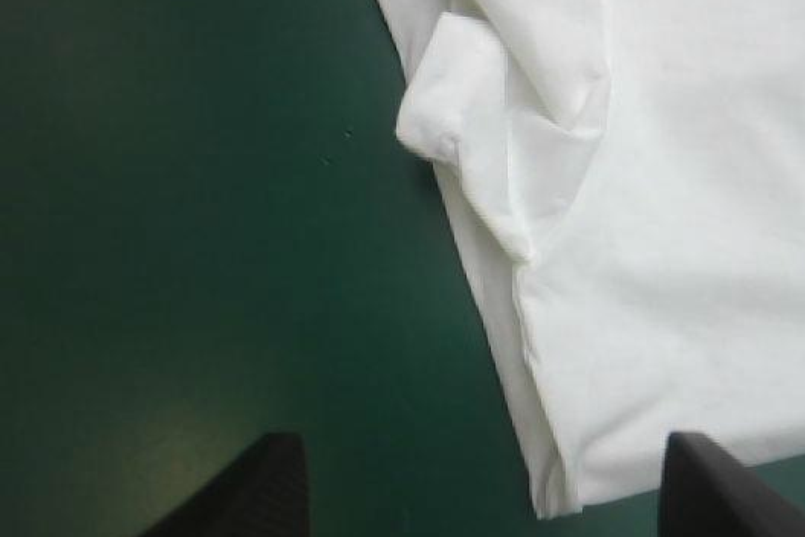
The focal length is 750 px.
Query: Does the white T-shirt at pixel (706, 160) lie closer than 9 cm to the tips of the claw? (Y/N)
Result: N
